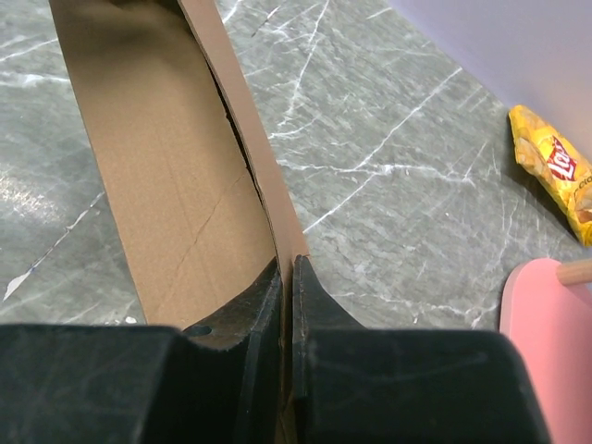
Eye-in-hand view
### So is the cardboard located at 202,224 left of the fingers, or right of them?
Left.

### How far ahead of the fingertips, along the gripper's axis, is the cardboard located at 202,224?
I'd say 0.019 m.

